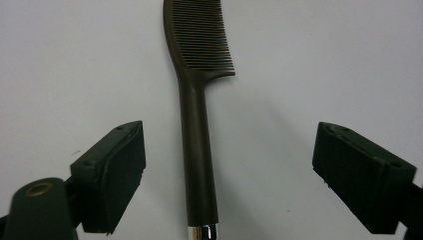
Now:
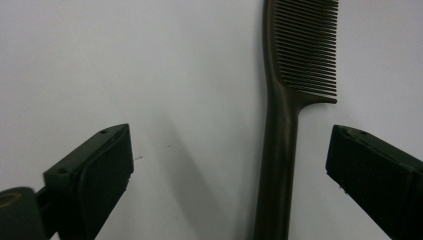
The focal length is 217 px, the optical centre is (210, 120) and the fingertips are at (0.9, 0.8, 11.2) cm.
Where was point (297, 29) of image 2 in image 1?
[191, 25]
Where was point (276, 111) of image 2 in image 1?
[186, 90]
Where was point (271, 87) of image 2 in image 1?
[178, 71]
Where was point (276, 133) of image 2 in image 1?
[188, 108]
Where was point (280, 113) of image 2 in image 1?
[188, 90]
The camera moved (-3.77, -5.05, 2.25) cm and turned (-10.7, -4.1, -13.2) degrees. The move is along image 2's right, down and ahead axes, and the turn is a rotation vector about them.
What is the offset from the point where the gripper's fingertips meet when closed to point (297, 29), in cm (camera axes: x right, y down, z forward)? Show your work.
Match in image 1: (191, 25)
Lens distortion: small
With the camera's turn undone = (191, 25) rotated by (10.7, 4.1, 13.2) degrees = (235, -28)
Shift in x = 235 - 297 = -62 px
Pixels from centre = 235 - 210 = 25 px
Depth = (focal length · move right - pixels from centre · move ahead) / shift = (217 · (-3.77) - 25 · 2.25) / (-62) = (-818.09 - 56.25) / (-62) = -874.34 / (-62) = 14.1 cm
Right of the camera = (x - centre x) · depth / focal length = (297 - 210) · 14.1 / 217 = 5.7 cm
Down from the camera = (y - centre y) · depth / focal length = (29 - 120) · 14.1 / 217 = -5.9 cm
Offset = (right, down, depth) - fingertips = (5.7, -5.9, 14.1) - (0.9, 0.8, 11.2) = (4.8, -6.7, 2.9) cm
Would the fingertips close on that exact spot? no
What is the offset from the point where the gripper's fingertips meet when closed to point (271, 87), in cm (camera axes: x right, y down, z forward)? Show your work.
Match in image 1: (178, 71)
Lens distortion: small
With the camera's turn undone = (178, 71) rotated by (10.7, 4.1, 13.2) degrees = (210, 22)
Shift in y = 22 - 87 = -65 px
Pixels from centre = 22 - 120 = -98 px
Depth = (focal length · move down - pixels from centre · move ahead) / shift = (217 · (-5.05) - (-98) · 2.25) / (-65) = (-1095.85 - (-220.5)) / (-65) = -875.35 / (-65) = 13.5 cm
Right of the camera = (x - centre x) · depth / focal length = (271 - 210) · 13.5 / 217 = 3.8 cm
Down from the camera = (y - centre y) · depth / focal length = (87 - 120) · 13.5 / 217 = -2.1 cm
Offset = (right, down, depth) - fingertips = (3.8, -2.1, 13.5) - (0.9, 0.8, 11.2) = (2.9, -2.9, 2.3) cm
Would the fingertips close on that exact spot? no
